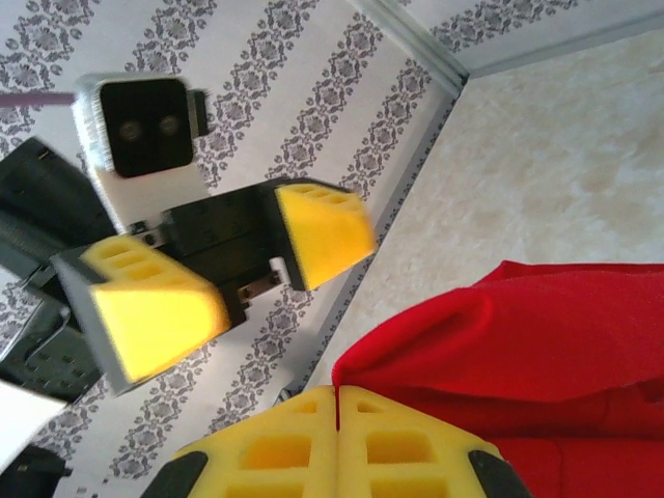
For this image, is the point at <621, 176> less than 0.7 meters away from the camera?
Yes.
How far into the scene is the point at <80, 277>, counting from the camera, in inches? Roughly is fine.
5
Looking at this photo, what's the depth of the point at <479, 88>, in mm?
726
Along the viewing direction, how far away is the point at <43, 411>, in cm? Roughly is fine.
29
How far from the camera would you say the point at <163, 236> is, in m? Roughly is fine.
0.20
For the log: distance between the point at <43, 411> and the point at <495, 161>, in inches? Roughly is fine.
24
